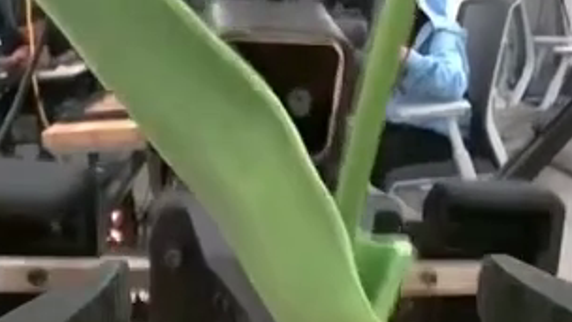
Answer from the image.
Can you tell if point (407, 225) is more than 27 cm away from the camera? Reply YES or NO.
NO.
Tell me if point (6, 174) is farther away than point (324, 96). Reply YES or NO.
NO.
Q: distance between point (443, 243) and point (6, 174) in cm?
13.5
